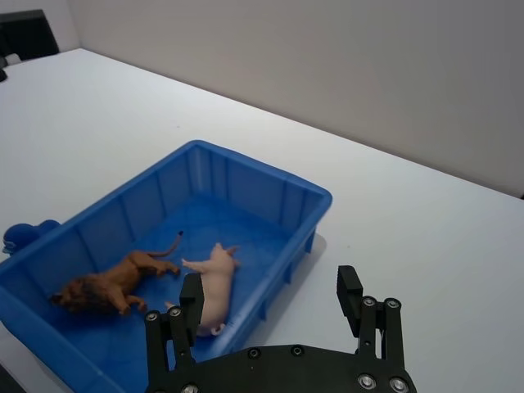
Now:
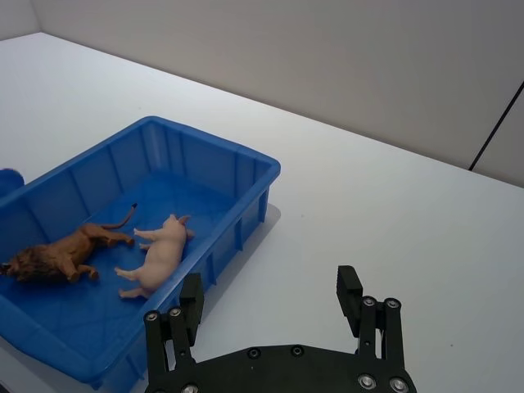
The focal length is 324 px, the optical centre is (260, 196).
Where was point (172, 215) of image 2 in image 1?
[218, 244]
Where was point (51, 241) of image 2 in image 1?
[100, 269]
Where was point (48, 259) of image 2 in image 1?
[99, 290]
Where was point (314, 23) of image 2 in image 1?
[360, 45]
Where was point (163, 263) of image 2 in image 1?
[214, 298]
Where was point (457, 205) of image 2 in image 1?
[514, 239]
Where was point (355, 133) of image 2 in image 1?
[397, 156]
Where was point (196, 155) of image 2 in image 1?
[242, 181]
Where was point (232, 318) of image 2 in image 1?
hidden
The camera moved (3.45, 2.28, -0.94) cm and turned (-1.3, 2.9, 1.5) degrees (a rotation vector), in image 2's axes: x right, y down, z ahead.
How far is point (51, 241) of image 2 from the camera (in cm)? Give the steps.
In image 1: (100, 269)
Lens distortion: small
Corrected for the turn = (100, 269) rotated by (1.3, -2.9, -1.5) degrees = (82, 268)
Parallax in x = 82 - 51 = 31 px
Pixels from centre = 82 - 260 = -178 px
Depth = (focal length * move right - pixels from centre * move ahead) / parallax = (324 * 3.45 - (-178) * (-0.94)) / 31 = (1117.8 - 167.32) / 31 = 950.48 / 31 = 30.7 cm
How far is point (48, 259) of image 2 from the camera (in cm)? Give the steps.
In image 1: (99, 290)
Lens distortion: small
Corrected for the turn = (99, 290) rotated by (1.3, -2.9, -1.5) degrees = (82, 289)
Parallax in x = 82 - 48 = 34 px
Pixels from centre = 82 - 260 = -178 px
Depth = (focal length * move right - pixels from centre * move ahead) / parallax = (324 * 3.45 - (-178) * (-0.94)) / 34 = (1117.8 - 167.32) / 34 = 950.48 / 34 = 28.0 cm
